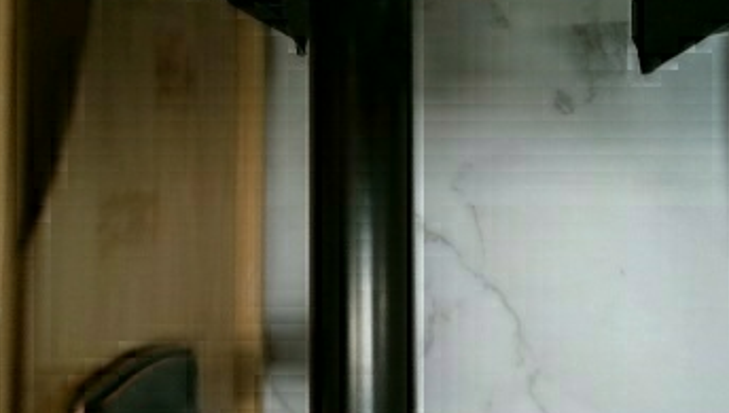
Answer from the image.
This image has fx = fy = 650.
The handle bar @ x=363, y=198 — depth?
Its depth is about 4.8 inches.

Let me know the depth of the point at x=490, y=54.
I'd say 8.3 inches.

At what distance from the camera does the point at x=492, y=375 appear?
Maybe 8.2 inches.

Give me the depth of the point at x=458, y=386.
8.3 inches.

Report the depth value at the point at x=3, y=378.
3.7 inches or so.

depth of the point at x=34, y=303
Around 4.1 inches.

The point at x=395, y=337 — depth?
The point at x=395, y=337 sits about 4.9 inches away.

